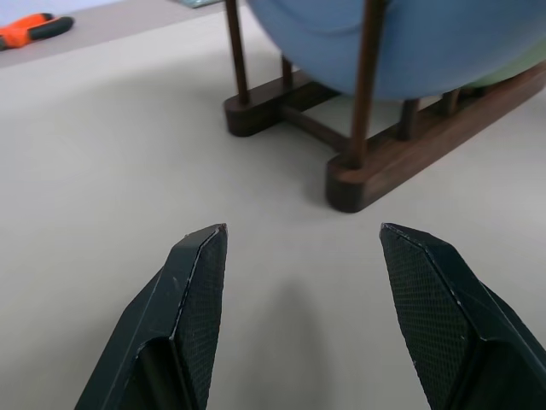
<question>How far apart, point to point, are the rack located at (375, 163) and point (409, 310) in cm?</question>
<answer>9.3</answer>
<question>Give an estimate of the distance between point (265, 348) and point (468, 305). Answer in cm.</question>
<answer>7.1</answer>
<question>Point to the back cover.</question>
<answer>No back cover in this image</answer>
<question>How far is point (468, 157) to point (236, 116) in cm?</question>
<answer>14.2</answer>
